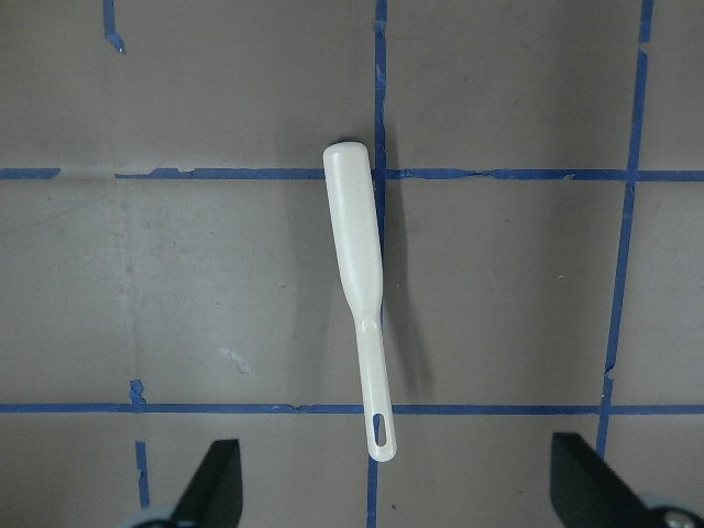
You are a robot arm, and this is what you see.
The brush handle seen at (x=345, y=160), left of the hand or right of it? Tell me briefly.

Hmm, left.

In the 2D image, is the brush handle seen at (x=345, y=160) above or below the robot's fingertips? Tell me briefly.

The brush handle seen at (x=345, y=160) appears above the robot's fingertips in the 2D image.

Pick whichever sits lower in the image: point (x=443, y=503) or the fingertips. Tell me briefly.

Point (x=443, y=503) is lower in the image.

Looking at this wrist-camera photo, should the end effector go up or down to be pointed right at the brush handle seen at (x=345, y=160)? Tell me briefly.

Up, in its own frame.

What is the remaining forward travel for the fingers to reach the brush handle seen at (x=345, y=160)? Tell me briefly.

Approx. 295 mm.

